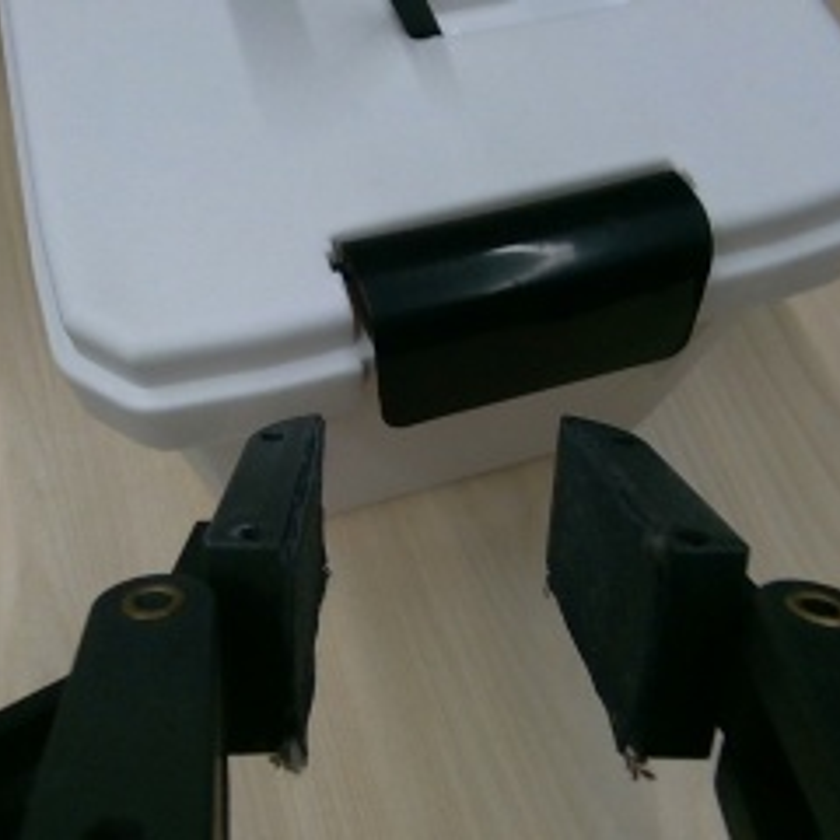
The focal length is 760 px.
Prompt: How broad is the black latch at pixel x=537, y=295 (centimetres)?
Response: I'd say 3.6 centimetres.

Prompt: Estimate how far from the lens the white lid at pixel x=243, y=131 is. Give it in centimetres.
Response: Depth: 14.9 centimetres.

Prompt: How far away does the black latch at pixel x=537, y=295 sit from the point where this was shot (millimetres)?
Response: That's 139 millimetres.

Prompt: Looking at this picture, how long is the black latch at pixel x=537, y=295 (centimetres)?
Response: Approximately 6.6 centimetres.

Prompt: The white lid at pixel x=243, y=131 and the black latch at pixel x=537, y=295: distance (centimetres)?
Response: roughly 6.6 centimetres

